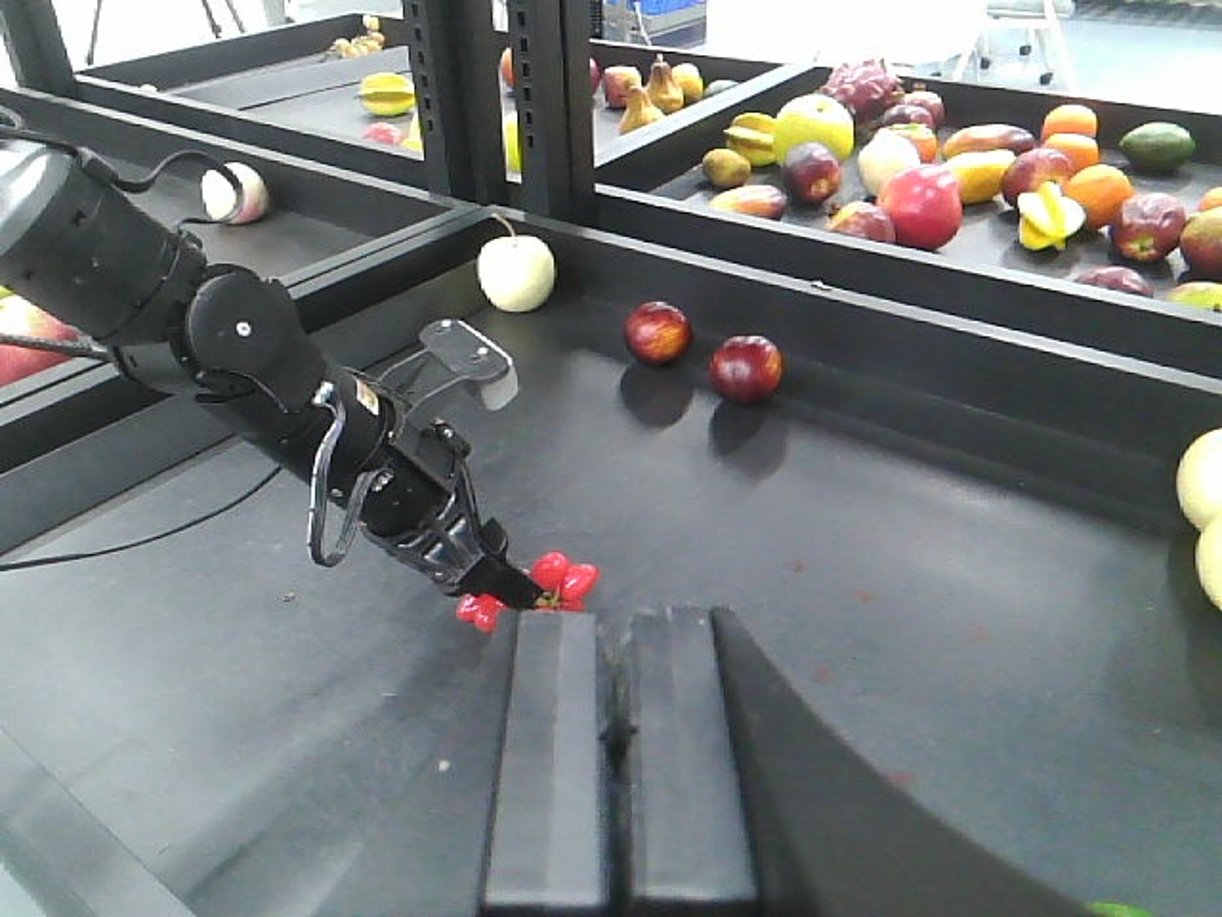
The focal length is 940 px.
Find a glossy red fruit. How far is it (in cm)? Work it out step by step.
Position in the image: (745, 367)
Endpoints: (711, 368), (781, 368)
Span in the image = 781 - 711 = 70 px
Physical span ≈ 6.0 cm
Distance = focal length * physical span / span in the image = 940 * 6.0 / 70 = 80.6 cm
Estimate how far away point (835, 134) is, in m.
1.250
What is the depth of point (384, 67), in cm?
189.8
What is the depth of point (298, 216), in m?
1.261
